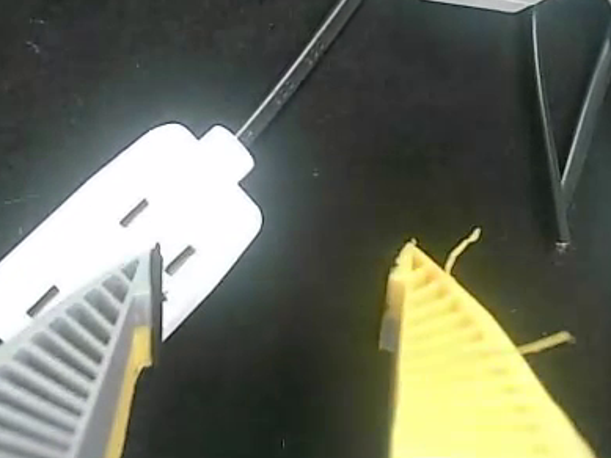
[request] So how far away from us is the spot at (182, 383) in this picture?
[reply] 15 cm
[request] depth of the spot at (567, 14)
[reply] 18 cm
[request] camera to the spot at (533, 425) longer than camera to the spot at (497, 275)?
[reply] no
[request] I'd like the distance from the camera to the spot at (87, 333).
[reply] 10 cm
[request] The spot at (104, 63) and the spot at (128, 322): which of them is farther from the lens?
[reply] the spot at (104, 63)
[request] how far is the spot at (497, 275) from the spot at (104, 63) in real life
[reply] 10 cm
